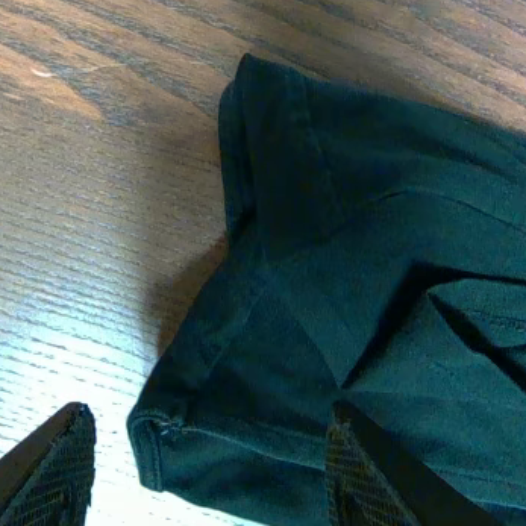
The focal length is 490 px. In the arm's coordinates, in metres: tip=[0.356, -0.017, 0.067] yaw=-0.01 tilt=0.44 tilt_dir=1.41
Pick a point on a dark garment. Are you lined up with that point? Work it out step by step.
Dark garment: pixel (444, 285)
Where the gripper would land: (183, 350)
Offset right in the image: about 0.090 m
Offset up in the image: about 0.022 m
Image right, in the arm's axes = (cos(yaw), sin(yaw)) = (cos(-0.01), sin(-0.01)) = (1.000, -0.010)
Image up, in the arm's axes = (-sin(yaw), cos(yaw)) = (0.010, 1.000)
Move = offset right * image right + offset up * image up = 0.090 * (1.000, -0.010) + 0.022 * (0.010, 1.000) = (0.090, 0.021) m
New position = tip + move = (0.356, -0.017) + (0.090, 0.021) = (0.446, 0.004) m
Length of the move = sqrt(0.090^2 + 0.021^2) = 0.092 m
Lined up (within 0.02 m)? 0.092 >= 0.02, so no
